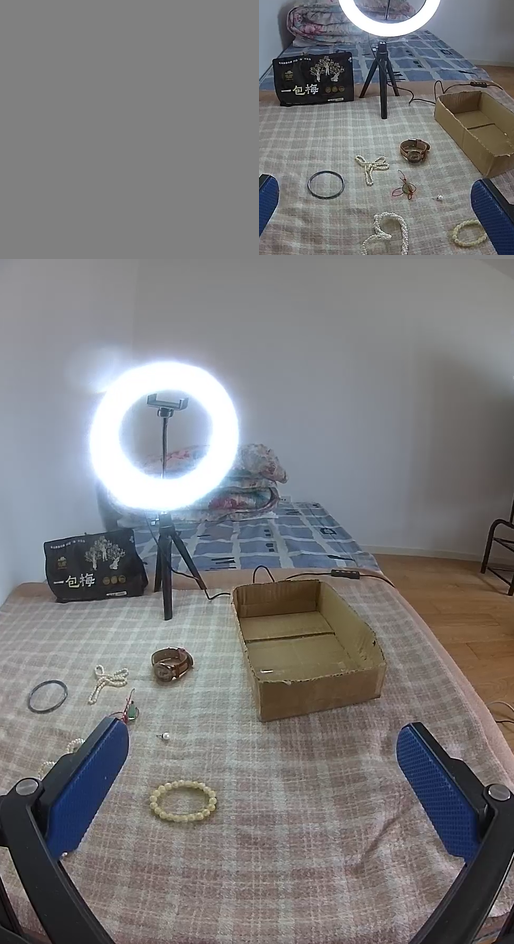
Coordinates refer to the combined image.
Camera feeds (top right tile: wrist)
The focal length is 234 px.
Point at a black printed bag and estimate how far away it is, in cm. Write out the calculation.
Position in the image: (313, 84)
Endpoints: (311, 54), (315, 104)
Size in pixels = sqrt((315 - 311)^2 + (104 - 54)^2) = 50 px
Physical size ≈ 14.9 cm
Distance from the camera = focal length * physical size / size in pixels = 234 * 14.9 / 50 = 69.7 cm
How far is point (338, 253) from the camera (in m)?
0.31
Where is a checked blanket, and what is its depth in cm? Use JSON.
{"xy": [296, 138], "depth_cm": 54.9}
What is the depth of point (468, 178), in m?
0.44
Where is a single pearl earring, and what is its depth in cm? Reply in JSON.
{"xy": [439, 197], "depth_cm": 39.7}
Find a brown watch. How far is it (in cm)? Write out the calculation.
Position in the image: (414, 150)
Endpoints: (399, 151), (428, 151)
Size in pixels = 428 - 399 = 29 px
Physical size ≈ 6.3 cm
Distance from the camera = focal length * physical size / size in pixels = 234 * 6.3 / 29 = 50.8 cm
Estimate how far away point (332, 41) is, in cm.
130.7
